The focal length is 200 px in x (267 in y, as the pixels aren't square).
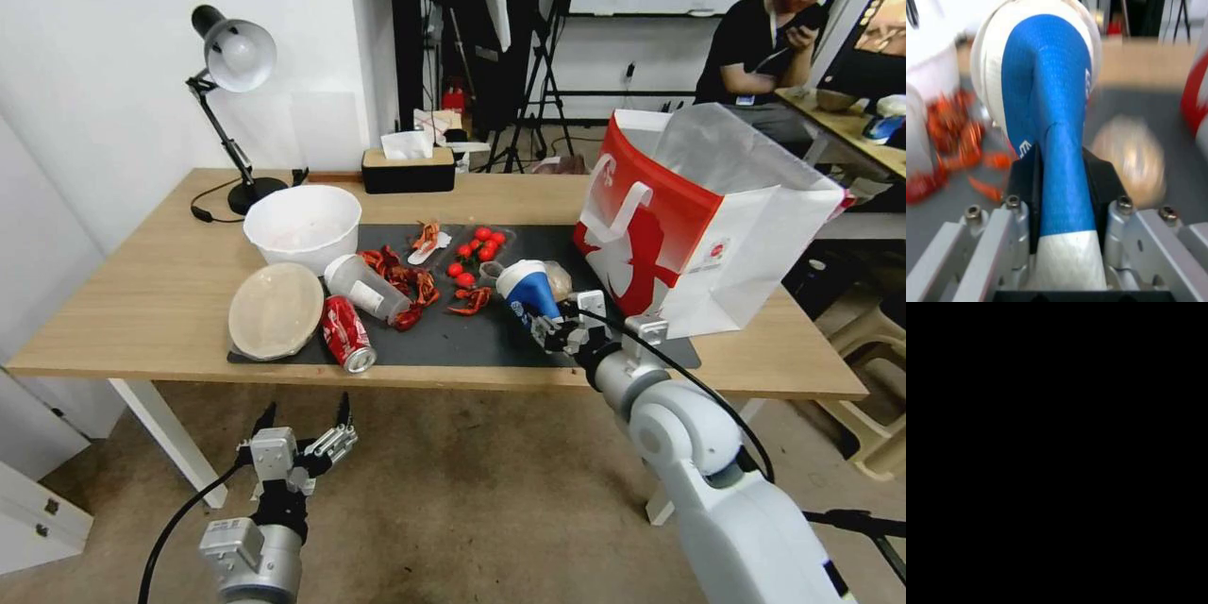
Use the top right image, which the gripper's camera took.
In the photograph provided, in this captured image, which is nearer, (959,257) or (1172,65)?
(959,257)

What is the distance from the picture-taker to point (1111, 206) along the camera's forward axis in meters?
0.088

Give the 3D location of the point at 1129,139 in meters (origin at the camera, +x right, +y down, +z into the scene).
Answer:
(0.078, -0.010, 0.227)

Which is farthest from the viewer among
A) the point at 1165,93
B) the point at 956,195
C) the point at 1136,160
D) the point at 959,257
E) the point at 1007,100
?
the point at 1165,93

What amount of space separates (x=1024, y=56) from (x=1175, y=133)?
288 mm

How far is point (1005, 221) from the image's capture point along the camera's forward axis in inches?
2.87

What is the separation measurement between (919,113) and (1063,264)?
33.6cm

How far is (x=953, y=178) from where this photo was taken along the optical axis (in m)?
0.292

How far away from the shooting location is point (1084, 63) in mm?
133

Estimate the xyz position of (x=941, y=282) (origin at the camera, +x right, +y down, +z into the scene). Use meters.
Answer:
(-0.037, 0.032, 0.061)

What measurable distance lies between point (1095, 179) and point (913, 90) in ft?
1.194

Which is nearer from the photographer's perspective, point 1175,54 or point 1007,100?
point 1007,100

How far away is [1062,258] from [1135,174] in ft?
0.520

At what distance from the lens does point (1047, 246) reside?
3.30 inches

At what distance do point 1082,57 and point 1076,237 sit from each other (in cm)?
8.8

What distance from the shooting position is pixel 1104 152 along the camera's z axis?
23.3 centimetres

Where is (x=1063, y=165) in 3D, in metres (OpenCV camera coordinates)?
(0.003, 0.005, 0.093)

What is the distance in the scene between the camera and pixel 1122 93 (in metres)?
0.419

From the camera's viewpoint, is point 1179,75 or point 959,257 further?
point 1179,75

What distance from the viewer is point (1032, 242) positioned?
8.8 centimetres

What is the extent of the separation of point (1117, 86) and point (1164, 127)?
0.428ft

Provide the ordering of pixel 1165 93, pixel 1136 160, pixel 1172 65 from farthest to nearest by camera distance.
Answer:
pixel 1172 65 > pixel 1165 93 > pixel 1136 160

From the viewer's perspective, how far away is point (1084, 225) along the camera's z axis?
0.283ft
